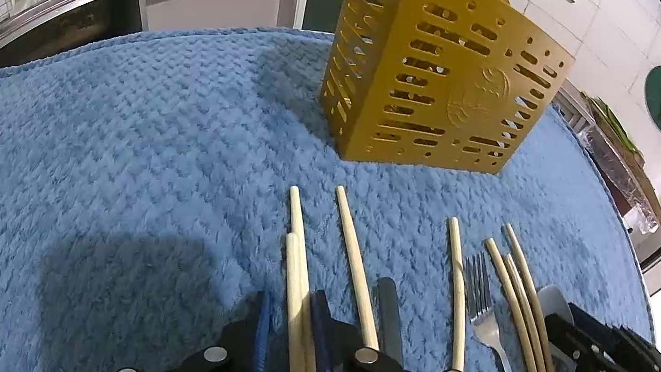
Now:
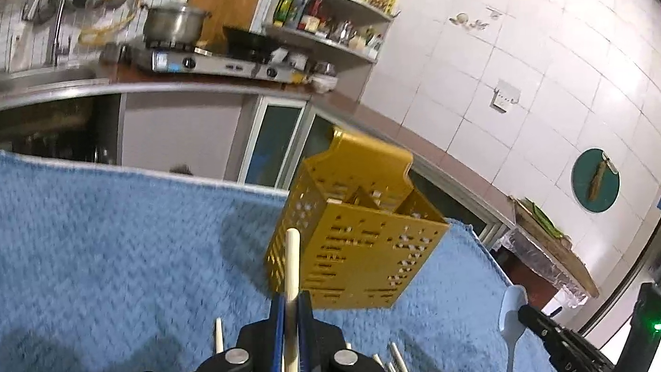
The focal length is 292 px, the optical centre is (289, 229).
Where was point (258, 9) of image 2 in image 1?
out of view
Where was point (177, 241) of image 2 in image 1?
[190, 85]
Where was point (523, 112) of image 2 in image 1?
[592, 6]
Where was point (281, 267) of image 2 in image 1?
[345, 93]
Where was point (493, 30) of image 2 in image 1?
out of view
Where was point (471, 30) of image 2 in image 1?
out of view
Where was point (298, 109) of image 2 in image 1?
out of view
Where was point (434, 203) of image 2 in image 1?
hidden
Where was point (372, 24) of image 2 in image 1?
out of view
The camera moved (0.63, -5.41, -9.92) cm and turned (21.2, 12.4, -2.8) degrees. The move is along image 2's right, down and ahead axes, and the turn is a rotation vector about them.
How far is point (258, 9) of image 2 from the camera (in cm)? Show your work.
Match in image 1: out of view, so can't triangulate
Estimated depth ≈ 136.4 cm
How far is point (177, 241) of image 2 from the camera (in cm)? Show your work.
Match in image 1: (190, 85)
Lens distortion: too large to triangulate
Estimated depth ≈ 30.5 cm
